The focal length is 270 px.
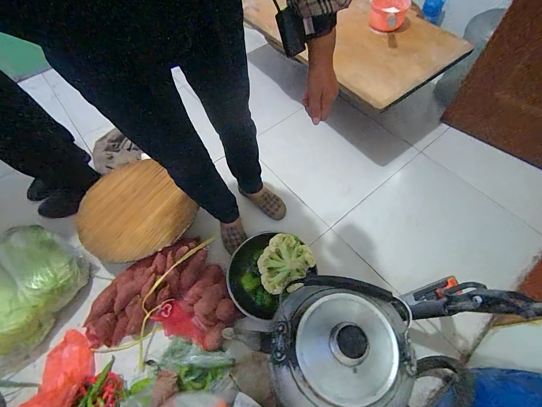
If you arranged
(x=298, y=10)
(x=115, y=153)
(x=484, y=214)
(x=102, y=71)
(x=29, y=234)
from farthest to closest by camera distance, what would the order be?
1. (x=115, y=153)
2. (x=484, y=214)
3. (x=29, y=234)
4. (x=102, y=71)
5. (x=298, y=10)

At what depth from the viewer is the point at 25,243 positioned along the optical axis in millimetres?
946

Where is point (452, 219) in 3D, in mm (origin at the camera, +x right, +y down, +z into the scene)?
(884, 79, 1254)

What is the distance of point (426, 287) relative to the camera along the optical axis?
35.47 inches

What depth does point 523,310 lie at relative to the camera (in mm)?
458

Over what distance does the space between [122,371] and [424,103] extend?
68.64 inches

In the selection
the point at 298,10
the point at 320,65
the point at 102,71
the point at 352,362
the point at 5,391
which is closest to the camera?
the point at 352,362

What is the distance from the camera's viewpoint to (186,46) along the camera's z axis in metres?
0.616

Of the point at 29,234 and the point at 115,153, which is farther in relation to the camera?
the point at 115,153

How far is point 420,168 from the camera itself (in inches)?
57.07

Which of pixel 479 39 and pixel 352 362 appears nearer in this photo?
pixel 352 362

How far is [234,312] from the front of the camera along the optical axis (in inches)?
33.54

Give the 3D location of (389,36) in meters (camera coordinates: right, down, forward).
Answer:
(0.517, -0.727, 1.147)

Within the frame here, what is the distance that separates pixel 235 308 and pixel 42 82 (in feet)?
5.677

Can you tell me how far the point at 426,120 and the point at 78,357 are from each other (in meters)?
1.773

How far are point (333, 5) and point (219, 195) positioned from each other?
1.961 ft

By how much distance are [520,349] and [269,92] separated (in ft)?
4.713

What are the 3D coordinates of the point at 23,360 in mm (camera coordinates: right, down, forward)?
(-802, 510, 890)

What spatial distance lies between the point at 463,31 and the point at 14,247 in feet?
6.396

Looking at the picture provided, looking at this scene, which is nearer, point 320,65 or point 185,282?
point 320,65

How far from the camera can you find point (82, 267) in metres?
0.959

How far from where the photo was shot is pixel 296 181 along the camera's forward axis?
54.50 inches

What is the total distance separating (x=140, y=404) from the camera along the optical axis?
763 millimetres
